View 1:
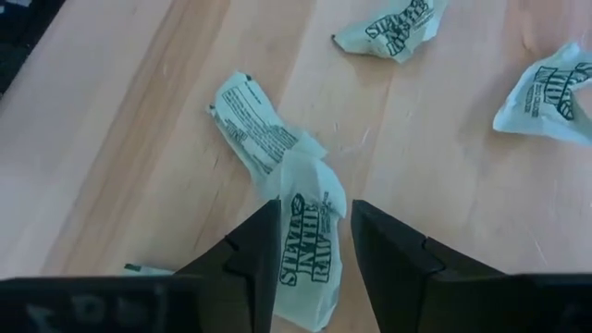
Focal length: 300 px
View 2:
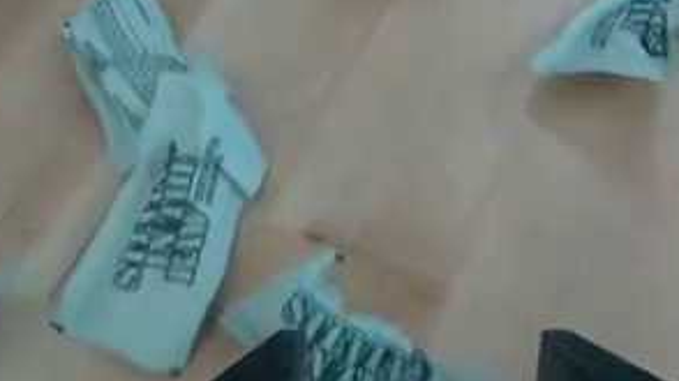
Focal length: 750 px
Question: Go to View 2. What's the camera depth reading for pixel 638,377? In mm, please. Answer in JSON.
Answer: {"result_mm": 90}

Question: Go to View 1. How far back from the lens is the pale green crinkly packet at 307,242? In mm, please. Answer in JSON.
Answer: {"result_mm": 108}

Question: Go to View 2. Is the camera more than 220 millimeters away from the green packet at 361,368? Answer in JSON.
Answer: {"result": false}

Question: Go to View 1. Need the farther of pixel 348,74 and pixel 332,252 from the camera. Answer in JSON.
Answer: {"result": "pixel 348,74"}

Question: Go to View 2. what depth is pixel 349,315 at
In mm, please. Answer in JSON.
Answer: {"result_mm": 137}

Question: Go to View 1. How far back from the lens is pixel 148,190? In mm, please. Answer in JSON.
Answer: {"result_mm": 128}

